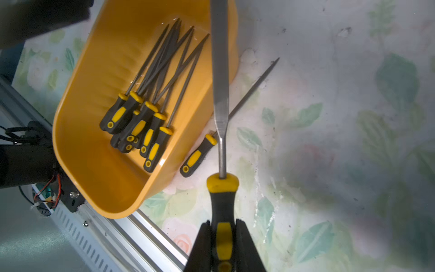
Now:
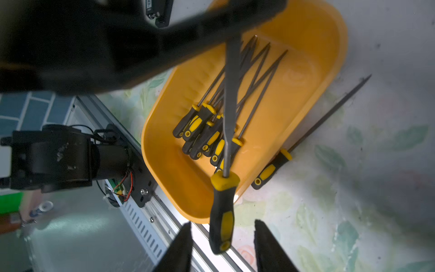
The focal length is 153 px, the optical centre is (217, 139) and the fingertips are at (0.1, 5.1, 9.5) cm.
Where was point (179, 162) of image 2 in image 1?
[111, 157]
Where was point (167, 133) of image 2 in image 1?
[93, 126]
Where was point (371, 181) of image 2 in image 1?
[282, 157]
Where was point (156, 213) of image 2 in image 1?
[91, 216]
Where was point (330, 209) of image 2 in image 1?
[251, 187]
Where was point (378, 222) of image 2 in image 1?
[288, 194]
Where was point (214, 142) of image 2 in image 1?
[142, 133]
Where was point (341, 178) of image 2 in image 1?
[259, 157]
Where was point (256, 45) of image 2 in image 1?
[181, 28]
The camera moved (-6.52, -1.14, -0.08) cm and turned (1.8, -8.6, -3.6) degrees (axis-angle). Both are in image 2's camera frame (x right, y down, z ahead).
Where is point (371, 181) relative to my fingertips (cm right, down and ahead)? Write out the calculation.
Same point in image 1: (282, 157)
Lens distortion: small
With the camera's turn undone = (282, 157) rotated by (-1.8, 8.6, 3.6) degrees = (310, 169)
Parallax in x = 310 - 371 = -61 px
Pixels from centre = 310 - 217 = 93 px
Depth = (focal length · move right - pixels from centre · move ahead) / parallax = (153 · (-6.52) - 93 · (-0.08)) / (-61) = (-997.56 - (-7.44)) / (-61) = -990.12 / (-61) = 16.2 cm
Right of the camera ≈ 16.3 cm
Down from the camera ≈ 4.2 cm
Offset = (right, down, depth) - fingertips = (16.3, 4.2, 16.2) - (0.1, 5.1, 9.5) = (16.2, -0.9, 6.7) cm
Would closing now pinch that exact spot? no
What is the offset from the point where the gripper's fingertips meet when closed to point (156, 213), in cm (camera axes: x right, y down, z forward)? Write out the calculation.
Same point in image 1: (91, 216)
Lens distortion: small
With the camera's turn undone = (91, 216) rotated by (-1.8, 8.6, 3.6) degrees = (120, 207)
Parallax in x = 120 - 156 = -36 px
Pixels from centre = 120 - 217 = -97 px
Depth = (focal length · move right - pixels from centre · move ahead) / parallax = (153 · (-6.52) - (-97) · (-0.08)) / (-36) = (-997.56 - 7.76) / (-36) = -1005.32 / (-36) = 27.9 cm
Right of the camera ≈ -11.1 cm
Down from the camera ≈ 12.7 cm
Offset = (right, down, depth) - fingertips = (-11.1, 12.7, 27.9) - (0.1, 5.1, 9.5) = (-11.2, 7.6, 18.4) cm
Would closing now pinch that exact spot? no
